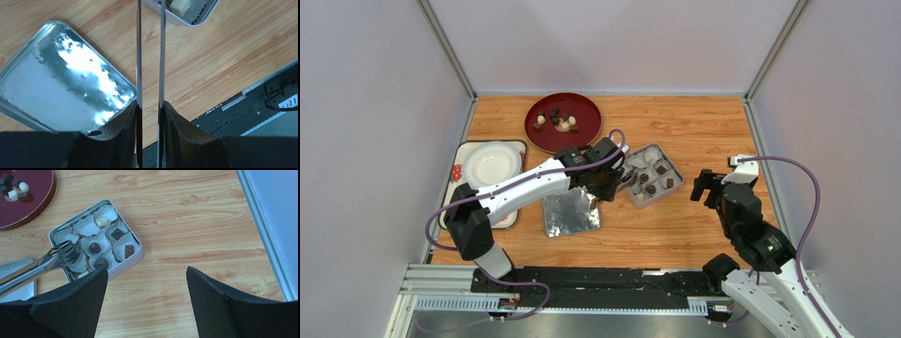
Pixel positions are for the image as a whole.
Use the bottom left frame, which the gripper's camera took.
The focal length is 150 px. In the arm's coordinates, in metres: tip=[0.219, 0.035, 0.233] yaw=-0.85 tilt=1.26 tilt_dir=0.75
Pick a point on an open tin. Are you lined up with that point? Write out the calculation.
Open tin: pixel (139, 257)
Where the gripper would land, going straight down: (155, 295)
Offset right in the picture ≈ -0.037 m
Offset up in the picture ≈ 0.087 m
Picture right, in the arm's axes = (cos(yaw), sin(yaw)) = (cos(-0.85), sin(-0.85)) = (0.660, -0.751)
Picture up, in the arm's axes = (-sin(yaw), cos(yaw)) = (0.751, 0.660)
Move = offset right * picture right + offset up * picture up = -0.037 * (0.660, -0.751) + 0.087 * (0.751, 0.660) = (0.041, 0.085) m
New position = tip + move = (0.219, 0.035) + (0.041, 0.085) = (0.260, 0.120) m
Length of the move = sqrt(0.041^2 + 0.085^2) = 0.094 m
Lined up (within 0.02 m)? 0.094 >= 0.02, so no
